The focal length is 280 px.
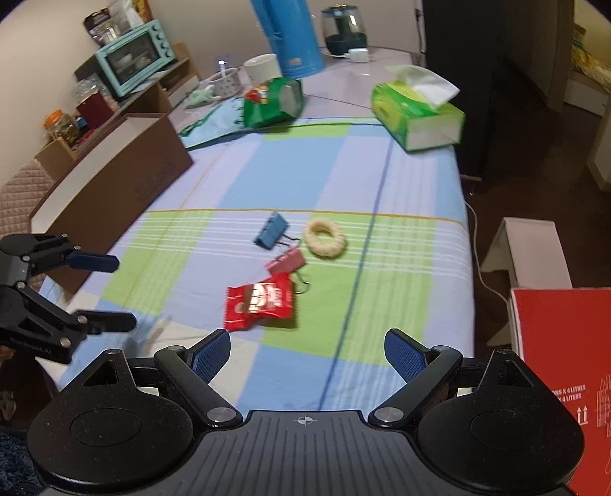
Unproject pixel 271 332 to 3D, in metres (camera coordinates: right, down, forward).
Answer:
(-0.033, 0.068, 0.278)

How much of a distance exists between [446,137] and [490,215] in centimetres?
101.4

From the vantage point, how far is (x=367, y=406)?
21.9 centimetres

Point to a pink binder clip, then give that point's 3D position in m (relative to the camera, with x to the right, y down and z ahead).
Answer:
[287, 263], at (-0.018, -0.001, 0.303)

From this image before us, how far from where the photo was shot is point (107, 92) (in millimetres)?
877

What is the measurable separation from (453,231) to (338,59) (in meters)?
0.68

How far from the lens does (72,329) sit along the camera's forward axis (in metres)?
0.15

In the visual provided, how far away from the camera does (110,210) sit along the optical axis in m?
0.40

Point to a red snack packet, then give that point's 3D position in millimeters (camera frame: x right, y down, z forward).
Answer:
[260, 307], at (-43, 42, 273)

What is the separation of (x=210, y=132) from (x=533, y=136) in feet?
6.71

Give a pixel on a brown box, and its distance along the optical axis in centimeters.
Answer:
(115, 179), 38.0 centimeters

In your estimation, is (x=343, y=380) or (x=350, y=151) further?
(x=350, y=151)

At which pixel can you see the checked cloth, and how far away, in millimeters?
[267,179], 408 millimeters

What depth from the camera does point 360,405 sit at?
22.2 centimetres

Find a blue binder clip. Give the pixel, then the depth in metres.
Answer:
[271, 231], 0.333 metres

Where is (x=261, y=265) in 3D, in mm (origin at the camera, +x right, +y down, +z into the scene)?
(-49, 1, 325)

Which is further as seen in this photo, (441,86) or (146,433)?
(441,86)

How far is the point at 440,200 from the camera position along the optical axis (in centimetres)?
31.8

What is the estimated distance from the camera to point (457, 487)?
33 millimetres

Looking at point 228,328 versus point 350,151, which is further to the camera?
point 350,151

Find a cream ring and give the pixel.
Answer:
(325, 239)

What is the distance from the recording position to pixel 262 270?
322 mm

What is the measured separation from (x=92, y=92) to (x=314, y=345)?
4.268 ft
